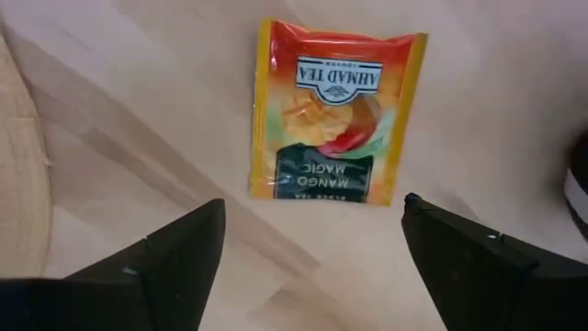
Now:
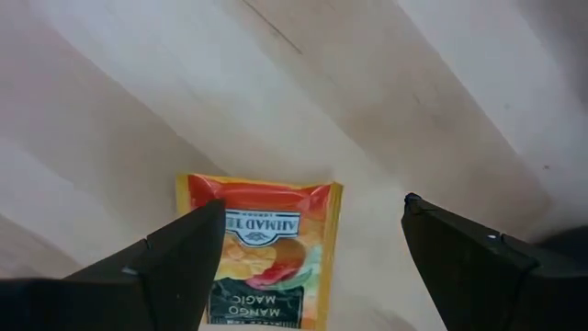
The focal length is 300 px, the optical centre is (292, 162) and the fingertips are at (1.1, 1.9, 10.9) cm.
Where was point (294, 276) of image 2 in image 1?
[365, 143]
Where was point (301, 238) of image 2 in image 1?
[379, 97]
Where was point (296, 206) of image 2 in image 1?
[380, 56]
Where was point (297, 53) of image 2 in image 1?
out of view
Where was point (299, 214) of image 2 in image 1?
[382, 66]
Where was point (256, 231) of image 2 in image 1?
[337, 85]
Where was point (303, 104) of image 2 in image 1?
out of view
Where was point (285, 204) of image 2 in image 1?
[369, 54]
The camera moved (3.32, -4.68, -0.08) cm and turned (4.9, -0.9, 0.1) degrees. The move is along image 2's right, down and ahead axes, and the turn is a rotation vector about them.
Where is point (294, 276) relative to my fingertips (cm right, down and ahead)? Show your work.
Match in image 1: (365, 143)
Lens distortion: small
With the camera's turn undone = (365, 143) rotated by (-4.9, 0.9, -0.1) degrees = (370, 169)
Shift in y = 169 - 276 = -107 px
Pixels from centre = 169 - 162 = 7 px
Depth = (focal length * move down - pixels from centre * move ahead) / shift = (300 * (-4.68) - 7 * (-0.08)) / (-107) = (-1404 - (-0.56)) / (-107) = -1403.44 / (-107) = 13.1 cm
Right of the camera = (x - centre x) * depth / focal length = (294 - 292) * 13.1 / 300 = 0.1 cm
Down from the camera = (y - centre y) * depth / focal length = (276 - 162) * 13.1 / 300 = 5.0 cm
Offset = (right, down, depth) - fingertips = (0.1, 5.0, 13.1) - (1.1, 1.9, 10.9) = (-1.0, 3.1, 2.2) cm
Between the fingers? no
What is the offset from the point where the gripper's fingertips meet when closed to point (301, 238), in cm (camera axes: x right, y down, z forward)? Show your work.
Match in image 1: (379, 97)
Lens distortion: small
With the camera's turn undone = (379, 97) rotated by (-4.9, 0.9, -0.1) degrees = (383, 123)
Shift in y = 123 - 238 = -115 px
Pixels from centre = 123 - 162 = -39 px
Depth = (focal length * move down - pixels from centre * move ahead) / shift = (300 * (-4.68) - (-39) * (-0.08)) / (-115) = (-1404 - 3.12) / (-115) = -1407.12 / (-115) = 12.2 cm
Right of the camera = (x - centre x) * depth / focal length = (301 - 292) * 12.2 / 300 = 0.4 cm
Down from the camera = (y - centre y) * depth / focal length = (238 - 162) * 12.2 / 300 = 3.1 cm
Offset = (right, down, depth) - fingertips = (0.4, 3.1, 12.2) - (1.1, 1.9, 10.9) = (-0.7, 1.2, 1.3) cm
Between the fingers? maybe
